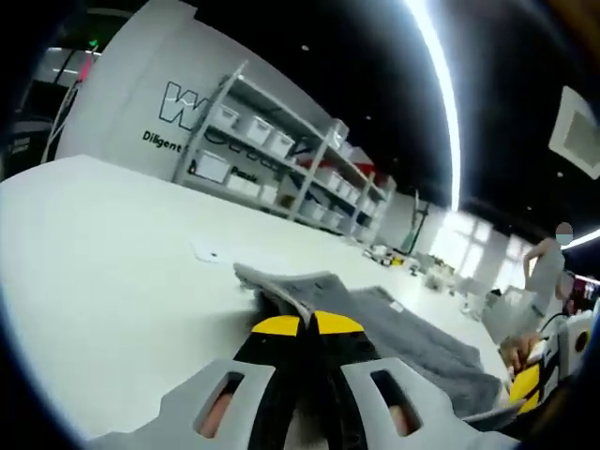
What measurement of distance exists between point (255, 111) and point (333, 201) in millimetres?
2390

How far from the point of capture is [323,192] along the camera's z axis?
3.84 metres

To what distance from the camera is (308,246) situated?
68.8 cm

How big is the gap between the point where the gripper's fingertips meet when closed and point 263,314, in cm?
10.4

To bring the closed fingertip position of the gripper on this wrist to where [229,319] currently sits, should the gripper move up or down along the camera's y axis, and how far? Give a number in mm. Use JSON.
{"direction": "down", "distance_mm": 44}

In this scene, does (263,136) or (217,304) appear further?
(263,136)

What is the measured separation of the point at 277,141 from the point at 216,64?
4.491 feet

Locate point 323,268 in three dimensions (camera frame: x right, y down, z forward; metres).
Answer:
(0.052, 0.114, 0.497)

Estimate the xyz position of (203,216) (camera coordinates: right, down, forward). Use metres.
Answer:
(-0.256, -0.020, 0.471)

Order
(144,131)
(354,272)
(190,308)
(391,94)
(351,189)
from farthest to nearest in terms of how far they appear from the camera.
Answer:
(351,189) > (391,94) > (144,131) > (354,272) > (190,308)

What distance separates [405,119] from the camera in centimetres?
263.7

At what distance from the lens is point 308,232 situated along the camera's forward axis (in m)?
1.01

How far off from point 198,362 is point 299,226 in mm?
977

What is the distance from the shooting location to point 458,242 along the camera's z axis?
4.54m

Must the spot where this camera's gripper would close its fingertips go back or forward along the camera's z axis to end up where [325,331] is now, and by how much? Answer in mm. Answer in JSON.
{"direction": "back", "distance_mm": 41}

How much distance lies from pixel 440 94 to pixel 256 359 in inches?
115.50

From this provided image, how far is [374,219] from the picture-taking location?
4942 millimetres

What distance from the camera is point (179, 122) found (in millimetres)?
1764

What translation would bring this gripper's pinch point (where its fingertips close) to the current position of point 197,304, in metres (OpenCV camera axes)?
(-0.103, 0.030, 0.043)

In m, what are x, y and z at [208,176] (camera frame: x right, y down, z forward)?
(-1.038, -0.515, 1.976)

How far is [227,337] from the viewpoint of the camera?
145 millimetres

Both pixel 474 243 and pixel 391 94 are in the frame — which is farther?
pixel 474 243

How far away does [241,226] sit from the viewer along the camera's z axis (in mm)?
544

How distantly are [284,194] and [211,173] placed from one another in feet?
4.57

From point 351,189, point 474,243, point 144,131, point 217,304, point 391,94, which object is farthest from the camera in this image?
point 474,243

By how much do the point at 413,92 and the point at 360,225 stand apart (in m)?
3.08

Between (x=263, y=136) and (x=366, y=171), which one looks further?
(x=366, y=171)
